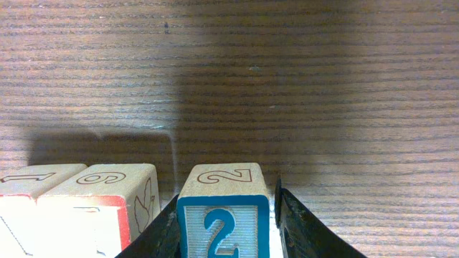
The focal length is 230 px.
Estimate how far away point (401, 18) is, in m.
0.09
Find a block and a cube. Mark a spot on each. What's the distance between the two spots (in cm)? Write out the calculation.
Block: at (224, 201), depth ~ 7.4 cm
Cube: at (24, 183), depth ~ 8.3 cm
Gap across the image ~ 7.2 cm
Depth gap = 8.3 - 7.4 = 0.9 cm
Straight-line distance = sqrt(gap across the image**2 + depth gap**2) = sqrt(7.2**2 + 0.9**2) = 7.3 cm
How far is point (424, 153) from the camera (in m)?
0.10
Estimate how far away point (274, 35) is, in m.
0.09
